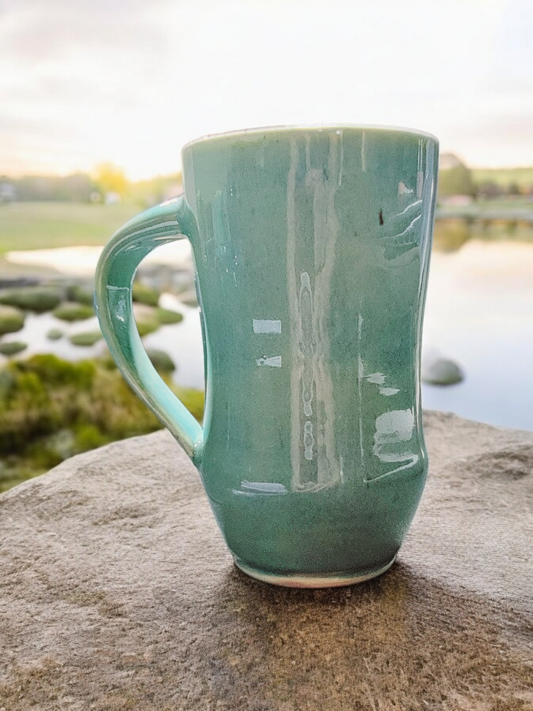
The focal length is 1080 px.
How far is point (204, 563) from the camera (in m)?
0.37
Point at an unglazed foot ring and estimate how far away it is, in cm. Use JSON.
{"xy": [311, 579], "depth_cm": 34.6}
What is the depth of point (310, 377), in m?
0.33
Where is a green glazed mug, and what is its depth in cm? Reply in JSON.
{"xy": [298, 339], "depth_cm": 32.8}
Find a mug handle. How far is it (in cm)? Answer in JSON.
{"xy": [124, 319], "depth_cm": 36.4}
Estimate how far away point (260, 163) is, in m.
0.32
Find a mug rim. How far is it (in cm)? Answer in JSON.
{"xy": [309, 127], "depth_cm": 31.8}
